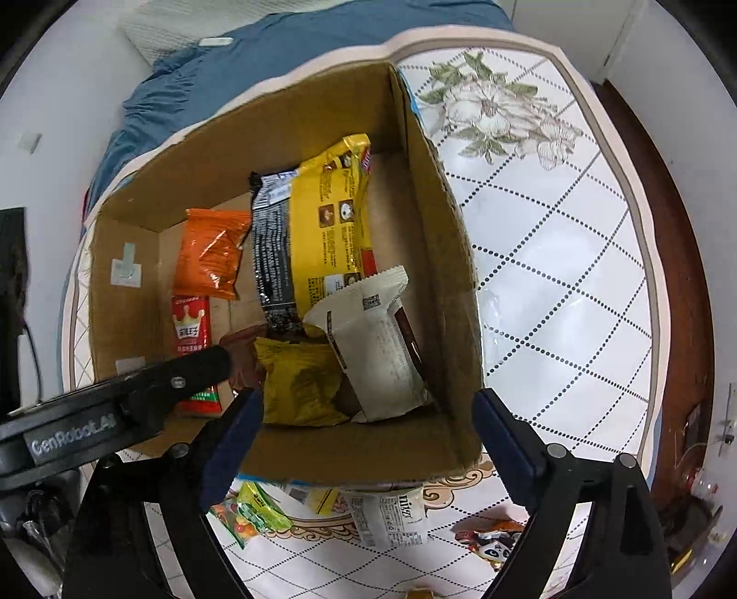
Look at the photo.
the depth at the point at [320, 75], in cm? Tell me briefly.
Estimated at 13.8cm.
Estimate depth: the white lattice-patterned tablecloth at [553, 285]. (Unit: cm) Answer in a sentence.
The white lattice-patterned tablecloth at [553, 285] sits about 18.7cm away.
What is the depth value of the point at [502, 195], in cm? Tell me briefly.
Estimated at 19.8cm.
How far is the point at [225, 109] from me, looking through this camera, in cm? Answer in a sentence.
The depth is 25.0cm.
camera to the point at [148, 355] distance pls
(Unit: cm) Tell me briefly.
Close to 25.6cm.
